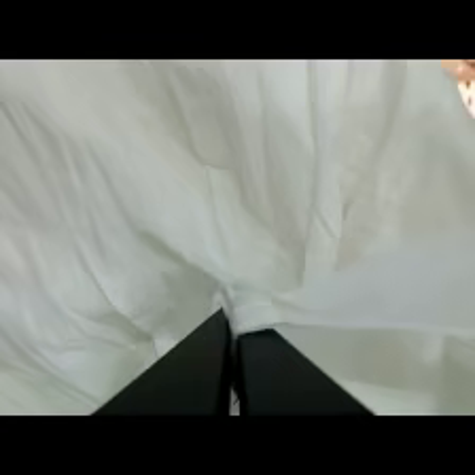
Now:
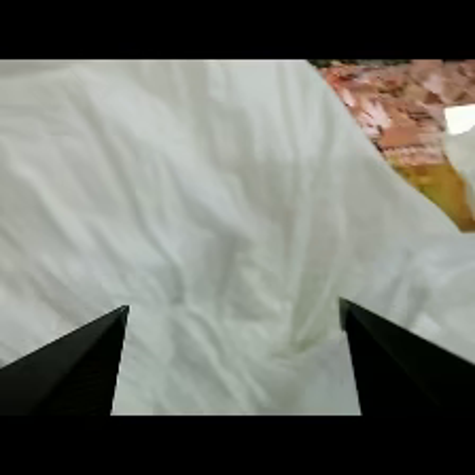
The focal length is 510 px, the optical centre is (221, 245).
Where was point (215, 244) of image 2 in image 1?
[185, 278]
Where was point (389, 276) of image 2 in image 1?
out of view
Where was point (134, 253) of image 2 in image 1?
[72, 287]
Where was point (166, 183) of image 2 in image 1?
[104, 190]
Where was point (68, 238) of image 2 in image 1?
out of view
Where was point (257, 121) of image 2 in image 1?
[244, 83]
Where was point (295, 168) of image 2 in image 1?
[313, 159]
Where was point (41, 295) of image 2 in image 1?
out of view
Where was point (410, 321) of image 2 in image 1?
out of view
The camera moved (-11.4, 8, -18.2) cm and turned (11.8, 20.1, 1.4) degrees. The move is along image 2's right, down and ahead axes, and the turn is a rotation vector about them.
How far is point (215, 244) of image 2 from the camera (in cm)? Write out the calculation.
In image 1: (185, 278)
Lens distortion: small
Corrected for the turn = (185, 278) rotated by (-11.8, -20.1, -1.4) degrees = (-11, 399)
Shift in x = -11 - 215 = -226 px
Pixels from centre = -11 - 221 = -232 px
Depth = (focal length * move right - pixels from centre * move ahead) / shift = (510 * (-11.4) - (-232) * (-18.2)) / (-226) = (-5814 - 4222.4) / (-226) = -10036.4 / (-226) = 44.4 cm
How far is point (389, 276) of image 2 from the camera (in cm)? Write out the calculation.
In image 1: out of view, so can't triangulate
Depth by eye ~ 48.6 cm
